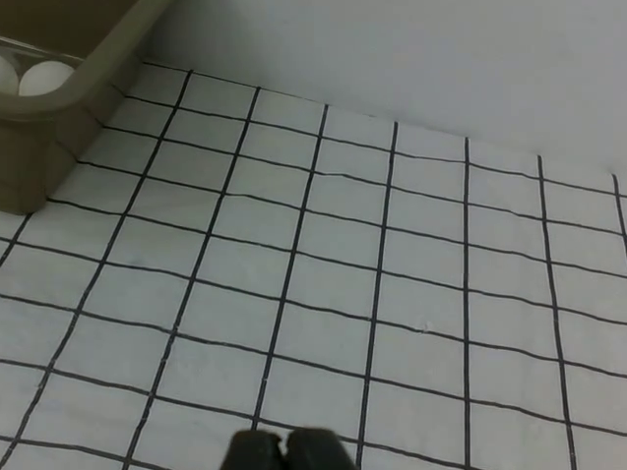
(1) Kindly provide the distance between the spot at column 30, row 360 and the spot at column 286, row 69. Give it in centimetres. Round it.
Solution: Best guess: 29 centimetres.
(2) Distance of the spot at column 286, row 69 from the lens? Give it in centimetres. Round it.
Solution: 60 centimetres, roughly.
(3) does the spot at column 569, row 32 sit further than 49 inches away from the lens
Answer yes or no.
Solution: no
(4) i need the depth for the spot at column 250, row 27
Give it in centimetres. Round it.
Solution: The depth is 59 centimetres.
